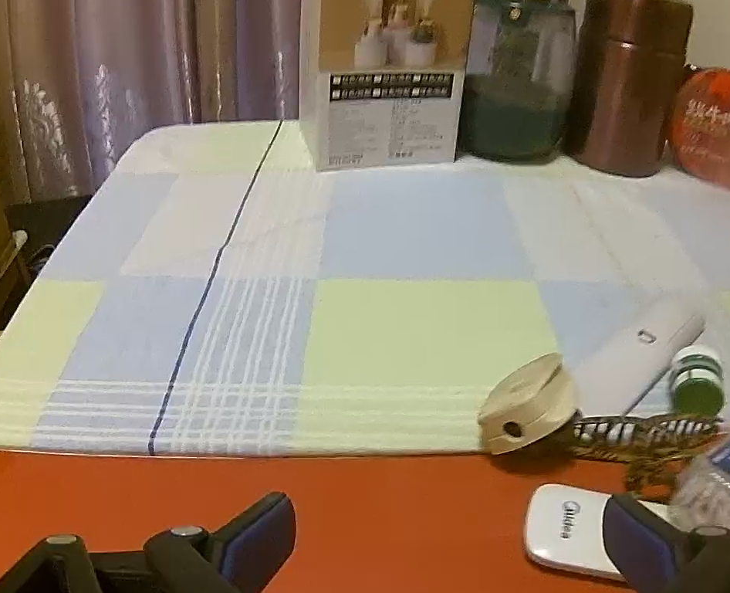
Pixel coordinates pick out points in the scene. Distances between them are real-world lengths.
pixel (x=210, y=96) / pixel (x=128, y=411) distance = 1207 mm.
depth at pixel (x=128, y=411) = 286 mm.
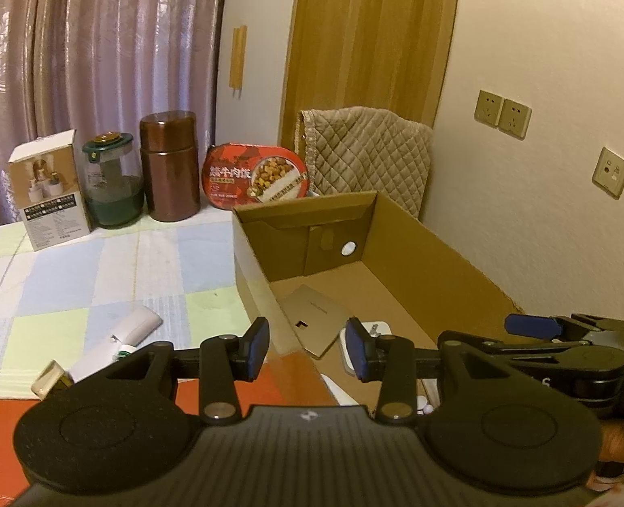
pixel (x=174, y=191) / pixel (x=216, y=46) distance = 968 mm.
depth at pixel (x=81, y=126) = 969 mm.
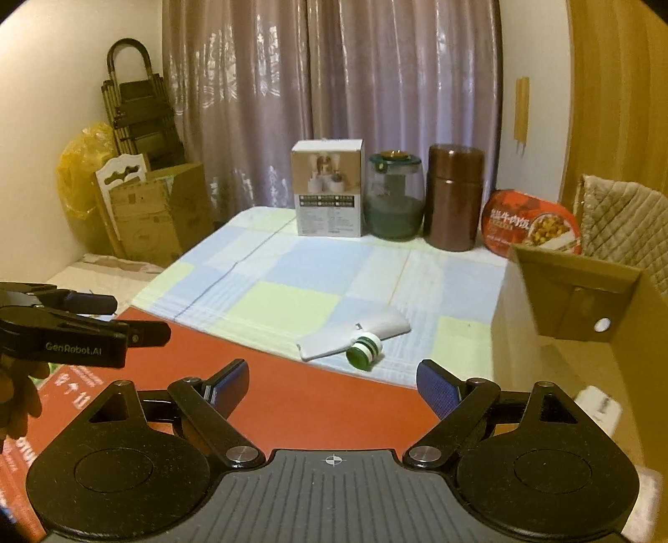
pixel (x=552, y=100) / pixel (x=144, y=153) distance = 1722 mm.
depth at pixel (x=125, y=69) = 1181 mm.
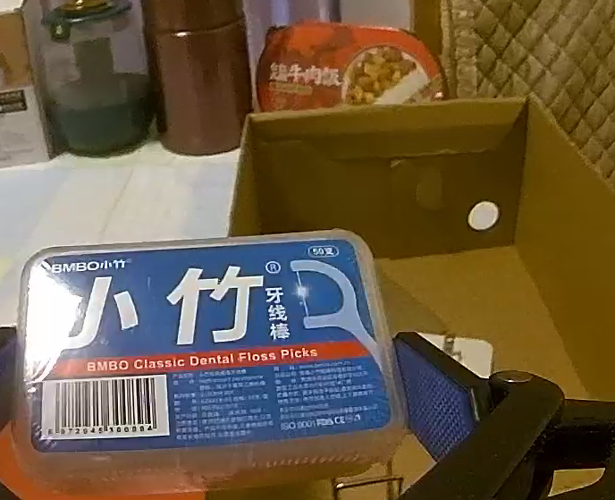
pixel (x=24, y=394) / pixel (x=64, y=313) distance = 18 mm.
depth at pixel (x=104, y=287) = 129 mm.
